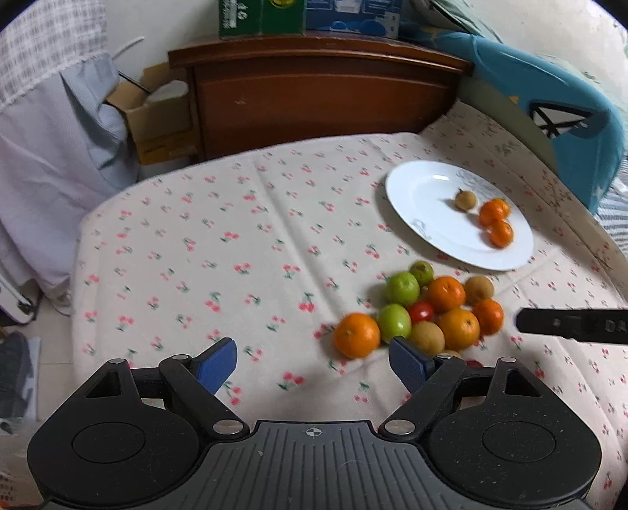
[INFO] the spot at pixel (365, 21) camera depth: 17.9 in
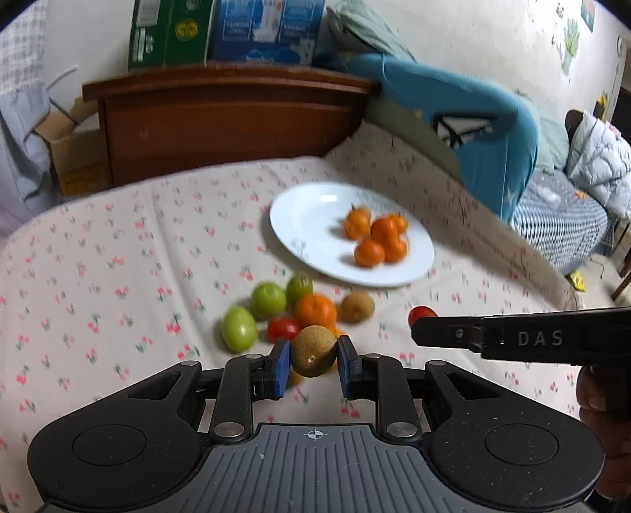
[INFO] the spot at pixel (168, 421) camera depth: 2.3 in
